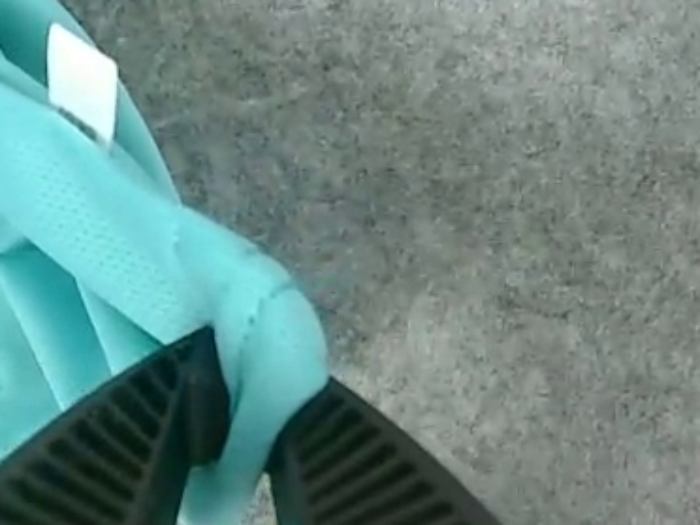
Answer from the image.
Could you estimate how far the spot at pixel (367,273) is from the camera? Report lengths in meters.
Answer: It's 0.257 meters away.
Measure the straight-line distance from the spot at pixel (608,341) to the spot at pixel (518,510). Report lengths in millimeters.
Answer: 62 millimeters
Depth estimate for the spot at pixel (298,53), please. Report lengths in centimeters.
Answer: Around 23.9 centimeters.
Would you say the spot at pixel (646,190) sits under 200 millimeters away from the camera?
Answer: No.
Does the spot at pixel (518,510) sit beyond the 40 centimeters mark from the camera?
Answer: No.
